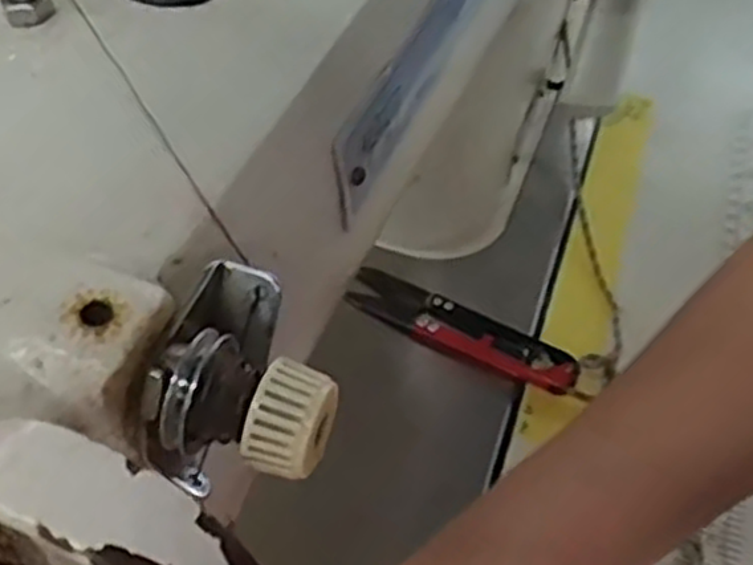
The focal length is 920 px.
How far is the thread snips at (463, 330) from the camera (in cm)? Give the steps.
Endpoints: (355, 278), (577, 379)
True size ~ 10.2 cm
Size in the image = sqrt((577 - 355)**2 + (379 - 278)**2) = 244 px
Depth = focal length * true size / size in the image = 920 * 10.2 / 244 = 38.5 cm
